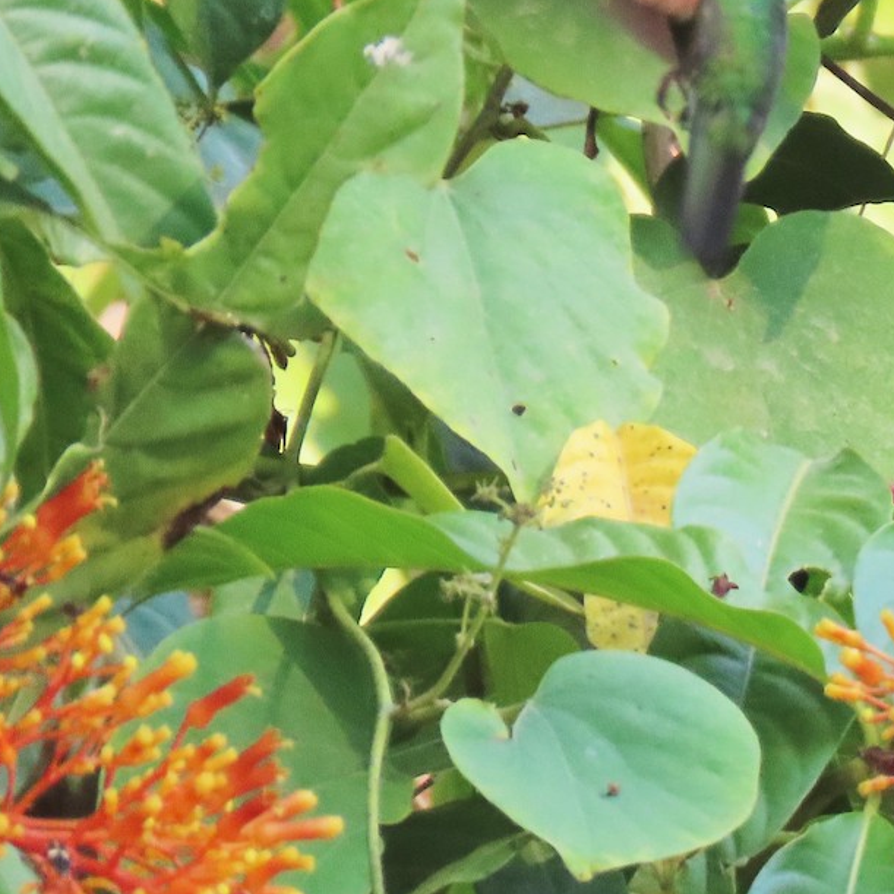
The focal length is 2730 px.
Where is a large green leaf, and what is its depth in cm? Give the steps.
Location: (480, 545)
Opposite edges: (186, 539), (812, 603)
Span in the image = √((812 − 186)² + (603 − 539)²) = 629 px
Real span ≈ 7.5 cm
Distance from the camera = focal length × real span ÷ span in the image = 2730 × 7.5 ÷ 629 = 32.6 cm
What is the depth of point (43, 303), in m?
0.343
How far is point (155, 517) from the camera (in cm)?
32.1
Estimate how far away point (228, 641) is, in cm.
33.0
